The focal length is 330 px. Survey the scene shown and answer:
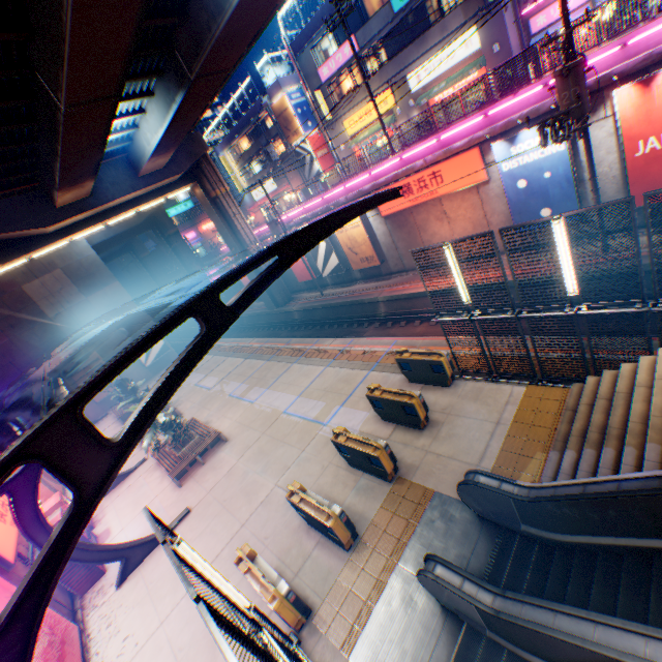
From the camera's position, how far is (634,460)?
5.86 meters

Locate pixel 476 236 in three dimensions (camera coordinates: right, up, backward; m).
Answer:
(3.71, 2.42, -8.45)

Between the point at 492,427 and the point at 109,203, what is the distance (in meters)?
25.4

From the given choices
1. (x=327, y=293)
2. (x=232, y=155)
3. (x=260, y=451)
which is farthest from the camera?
(x=232, y=155)

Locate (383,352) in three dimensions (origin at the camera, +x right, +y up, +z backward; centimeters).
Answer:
(246, -100, -1559)

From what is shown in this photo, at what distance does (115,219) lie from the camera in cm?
2377

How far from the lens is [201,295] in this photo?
19.3ft

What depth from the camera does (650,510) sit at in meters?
4.48

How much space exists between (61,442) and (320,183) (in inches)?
1547

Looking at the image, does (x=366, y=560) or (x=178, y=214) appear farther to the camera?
(x=178, y=214)

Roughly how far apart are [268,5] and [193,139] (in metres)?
15.8

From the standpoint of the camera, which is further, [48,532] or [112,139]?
[112,139]

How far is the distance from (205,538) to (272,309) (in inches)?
905

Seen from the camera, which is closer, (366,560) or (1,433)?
(366,560)

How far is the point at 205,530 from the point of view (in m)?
11.3

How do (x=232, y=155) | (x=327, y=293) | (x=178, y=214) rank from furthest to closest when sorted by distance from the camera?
(x=178, y=214) → (x=232, y=155) → (x=327, y=293)

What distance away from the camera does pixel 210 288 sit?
5.98 m

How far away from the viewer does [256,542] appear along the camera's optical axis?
9883 millimetres

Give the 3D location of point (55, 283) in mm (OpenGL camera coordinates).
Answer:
(-23150, 3952, -27797)

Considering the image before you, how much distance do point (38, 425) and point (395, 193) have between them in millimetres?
9390

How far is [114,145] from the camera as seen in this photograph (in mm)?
19922

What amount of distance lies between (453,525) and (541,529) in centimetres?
189

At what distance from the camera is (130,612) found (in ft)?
32.5
